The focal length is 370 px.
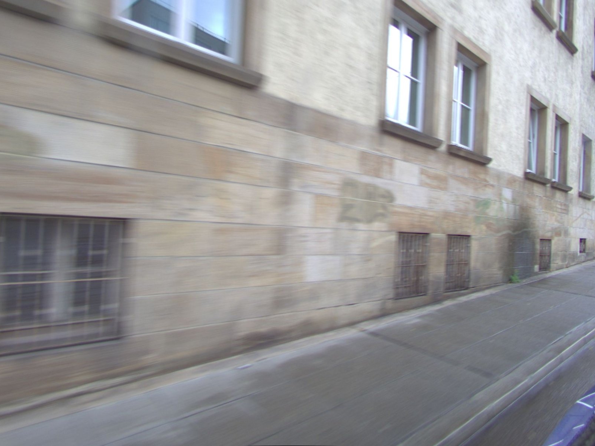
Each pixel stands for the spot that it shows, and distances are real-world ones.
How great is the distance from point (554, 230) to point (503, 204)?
10.6 feet

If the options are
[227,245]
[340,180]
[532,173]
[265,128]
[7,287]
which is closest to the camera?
[227,245]

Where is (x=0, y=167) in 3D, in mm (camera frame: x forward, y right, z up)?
(2426, -1981, 357)

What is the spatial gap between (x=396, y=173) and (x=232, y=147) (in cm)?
265

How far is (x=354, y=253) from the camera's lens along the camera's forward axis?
4.73 metres

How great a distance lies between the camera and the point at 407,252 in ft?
19.3

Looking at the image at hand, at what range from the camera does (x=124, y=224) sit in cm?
314

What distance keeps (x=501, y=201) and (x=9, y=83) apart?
26.1 feet

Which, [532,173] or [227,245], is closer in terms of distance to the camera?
[227,245]

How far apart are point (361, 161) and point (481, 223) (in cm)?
350

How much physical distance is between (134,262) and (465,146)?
18.2ft

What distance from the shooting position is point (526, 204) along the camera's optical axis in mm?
8376

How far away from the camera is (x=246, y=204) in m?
3.67

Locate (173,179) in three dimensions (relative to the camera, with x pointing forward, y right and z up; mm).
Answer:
(3186, -1081, 364)

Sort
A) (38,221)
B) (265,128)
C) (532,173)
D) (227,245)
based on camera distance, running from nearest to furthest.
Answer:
(38,221) → (227,245) → (265,128) → (532,173)

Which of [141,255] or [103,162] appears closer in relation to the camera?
[103,162]

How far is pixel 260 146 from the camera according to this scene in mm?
3739

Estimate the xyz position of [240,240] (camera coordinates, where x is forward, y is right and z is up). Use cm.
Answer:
(364, -56, -17)

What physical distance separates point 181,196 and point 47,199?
99cm

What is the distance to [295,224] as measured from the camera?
408 centimetres

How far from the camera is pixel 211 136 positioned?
134 inches

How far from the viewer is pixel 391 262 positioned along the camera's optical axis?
5214 mm
